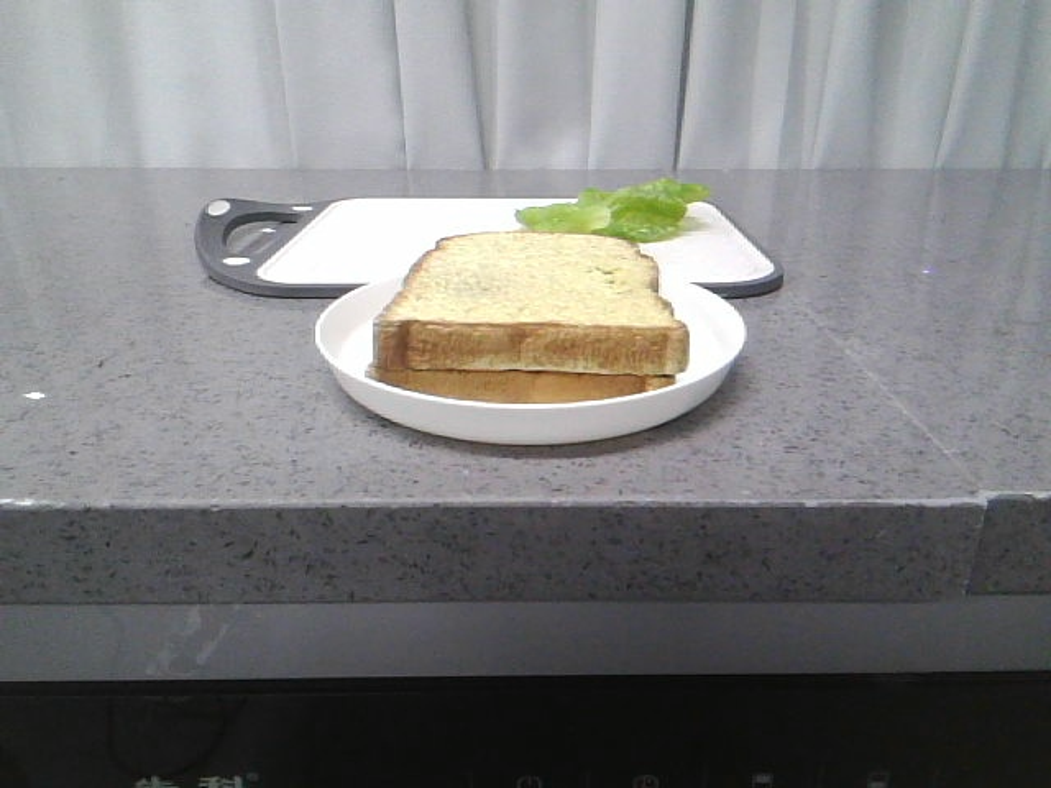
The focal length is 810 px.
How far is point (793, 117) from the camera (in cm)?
85.0
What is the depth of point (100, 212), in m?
0.87
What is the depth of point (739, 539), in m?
0.26
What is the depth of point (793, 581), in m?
0.27
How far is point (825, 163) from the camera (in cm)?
84.5
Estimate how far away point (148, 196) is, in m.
0.87
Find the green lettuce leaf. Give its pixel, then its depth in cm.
(639, 212), 54.5 cm
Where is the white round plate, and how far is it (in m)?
(350, 325), 0.378 m
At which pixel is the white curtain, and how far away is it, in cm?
(86, 84), 81.9 cm
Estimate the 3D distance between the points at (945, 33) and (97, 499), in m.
0.91
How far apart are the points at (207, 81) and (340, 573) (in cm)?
73.0
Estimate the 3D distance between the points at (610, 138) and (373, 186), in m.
0.25
